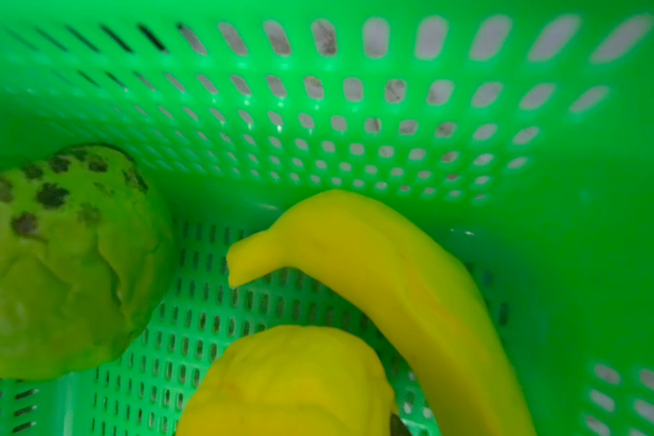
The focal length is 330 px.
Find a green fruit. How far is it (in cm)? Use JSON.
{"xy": [22, 262], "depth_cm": 8.0}
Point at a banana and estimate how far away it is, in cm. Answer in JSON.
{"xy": [338, 235], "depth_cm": 9.7}
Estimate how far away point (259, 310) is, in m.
0.132
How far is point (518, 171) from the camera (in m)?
0.080
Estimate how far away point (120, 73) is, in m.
0.076
